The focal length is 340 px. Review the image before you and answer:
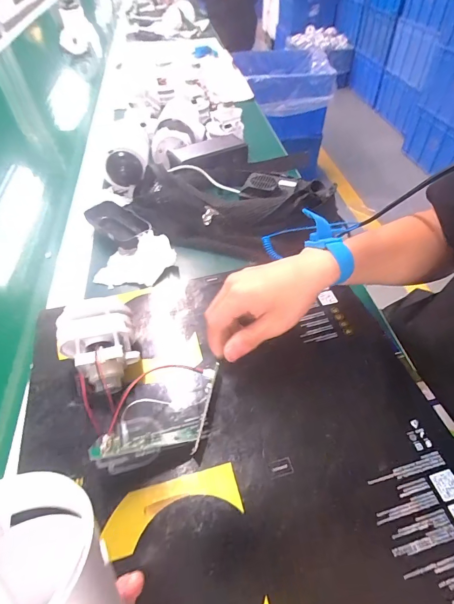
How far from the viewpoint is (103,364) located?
307 mm

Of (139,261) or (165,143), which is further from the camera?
(165,143)

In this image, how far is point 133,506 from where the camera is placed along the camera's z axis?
26.5cm

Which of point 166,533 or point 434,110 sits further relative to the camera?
point 434,110

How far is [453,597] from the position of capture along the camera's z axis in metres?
0.229

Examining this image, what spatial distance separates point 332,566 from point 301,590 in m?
0.027

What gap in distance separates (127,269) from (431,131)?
2.320 meters

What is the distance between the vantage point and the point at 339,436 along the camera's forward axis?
0.302 m

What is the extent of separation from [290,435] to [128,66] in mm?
1067

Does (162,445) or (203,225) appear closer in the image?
(162,445)

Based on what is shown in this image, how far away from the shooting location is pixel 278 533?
0.832ft

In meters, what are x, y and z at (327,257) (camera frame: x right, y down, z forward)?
(0.094, -0.041, 0.317)

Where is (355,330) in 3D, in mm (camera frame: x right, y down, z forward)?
(141, 31, 374)

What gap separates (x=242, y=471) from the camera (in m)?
0.283

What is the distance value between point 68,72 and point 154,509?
134.4 centimetres

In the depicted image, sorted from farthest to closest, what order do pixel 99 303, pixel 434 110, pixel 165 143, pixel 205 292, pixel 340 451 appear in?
pixel 434 110
pixel 165 143
pixel 205 292
pixel 99 303
pixel 340 451

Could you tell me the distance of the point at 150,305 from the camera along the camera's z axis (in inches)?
16.02

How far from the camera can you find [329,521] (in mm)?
259

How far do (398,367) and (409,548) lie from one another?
15.4 centimetres

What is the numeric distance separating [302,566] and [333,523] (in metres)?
0.037

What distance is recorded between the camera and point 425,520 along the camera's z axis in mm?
258

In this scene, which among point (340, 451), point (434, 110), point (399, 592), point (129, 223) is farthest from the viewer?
point (434, 110)

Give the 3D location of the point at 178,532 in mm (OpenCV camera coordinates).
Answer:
(-36, 171, 253)
